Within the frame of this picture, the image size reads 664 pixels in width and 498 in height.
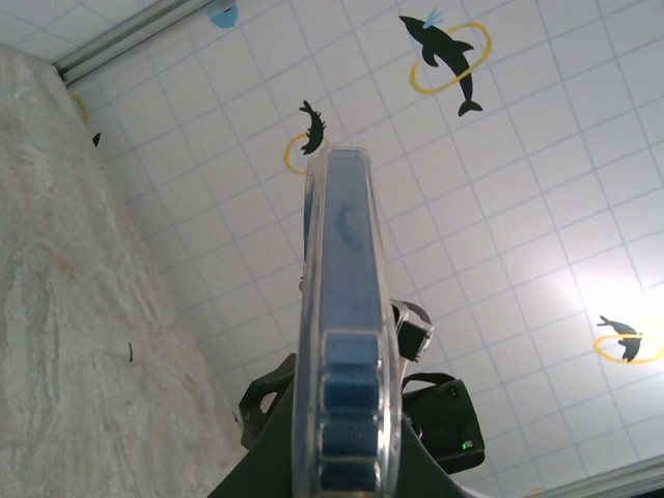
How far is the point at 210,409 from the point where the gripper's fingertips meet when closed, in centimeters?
60.8

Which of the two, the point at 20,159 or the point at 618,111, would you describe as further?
the point at 618,111

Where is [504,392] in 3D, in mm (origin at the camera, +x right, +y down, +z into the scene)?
(312, 254, 725)

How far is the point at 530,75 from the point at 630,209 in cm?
27.1

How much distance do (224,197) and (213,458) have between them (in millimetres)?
409

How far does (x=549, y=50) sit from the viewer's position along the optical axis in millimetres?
620

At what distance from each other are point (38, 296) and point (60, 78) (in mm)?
424

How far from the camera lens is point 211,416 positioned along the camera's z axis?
0.624 meters

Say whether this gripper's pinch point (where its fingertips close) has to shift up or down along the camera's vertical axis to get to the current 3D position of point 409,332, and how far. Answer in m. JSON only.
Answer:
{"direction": "down", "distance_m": 0.021}

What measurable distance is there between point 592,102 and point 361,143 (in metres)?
0.365

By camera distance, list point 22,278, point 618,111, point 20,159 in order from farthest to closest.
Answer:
point 618,111
point 20,159
point 22,278

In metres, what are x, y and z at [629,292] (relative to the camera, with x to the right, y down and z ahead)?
(0.502, 0.069, 0.677)

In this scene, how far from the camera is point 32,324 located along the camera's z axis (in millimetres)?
406

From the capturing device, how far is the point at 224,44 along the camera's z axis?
656 millimetres

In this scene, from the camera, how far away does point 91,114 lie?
0.693 m

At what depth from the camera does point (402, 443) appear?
0.062 meters

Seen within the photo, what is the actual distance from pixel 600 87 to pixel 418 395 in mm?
586

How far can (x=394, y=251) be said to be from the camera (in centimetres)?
69.5

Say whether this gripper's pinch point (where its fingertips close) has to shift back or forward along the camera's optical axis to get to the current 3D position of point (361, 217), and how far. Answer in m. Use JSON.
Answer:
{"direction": "back", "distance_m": 0.023}

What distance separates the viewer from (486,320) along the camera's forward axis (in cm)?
70.4

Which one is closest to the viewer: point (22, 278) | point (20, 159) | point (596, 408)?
point (22, 278)

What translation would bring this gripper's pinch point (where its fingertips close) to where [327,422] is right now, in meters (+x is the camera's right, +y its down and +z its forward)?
(-0.002, -0.012, -0.047)

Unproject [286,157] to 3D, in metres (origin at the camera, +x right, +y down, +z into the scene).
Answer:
(-0.074, -0.157, 0.680)

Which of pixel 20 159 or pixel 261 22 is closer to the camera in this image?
pixel 20 159

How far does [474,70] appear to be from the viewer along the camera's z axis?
633 millimetres

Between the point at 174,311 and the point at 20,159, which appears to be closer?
the point at 20,159

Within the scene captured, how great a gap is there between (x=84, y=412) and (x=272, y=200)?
1.333ft
